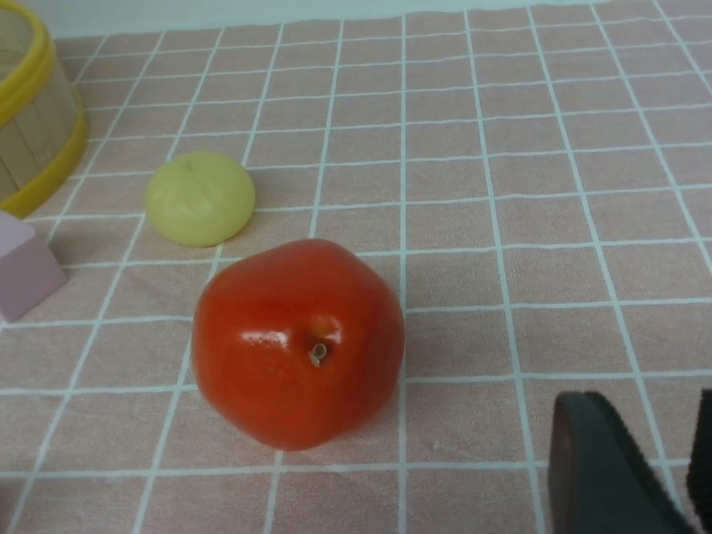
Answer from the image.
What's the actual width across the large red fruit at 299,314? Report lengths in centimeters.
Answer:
7.7cm.
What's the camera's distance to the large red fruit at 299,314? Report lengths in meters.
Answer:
0.220m.
